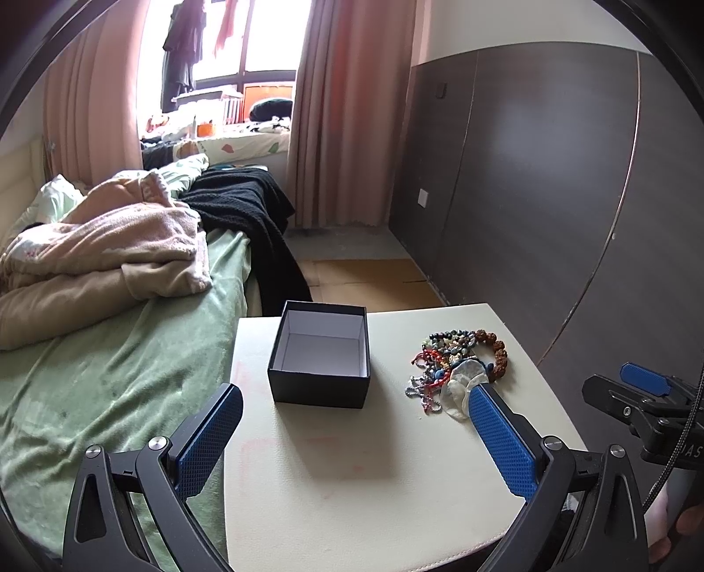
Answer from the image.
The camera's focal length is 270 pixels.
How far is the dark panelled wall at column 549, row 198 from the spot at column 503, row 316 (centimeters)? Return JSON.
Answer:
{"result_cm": 43.4}
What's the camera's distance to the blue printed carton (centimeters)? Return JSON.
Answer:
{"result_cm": null}
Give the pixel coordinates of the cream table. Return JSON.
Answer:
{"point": [374, 461]}
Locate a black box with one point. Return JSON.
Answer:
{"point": [318, 383]}
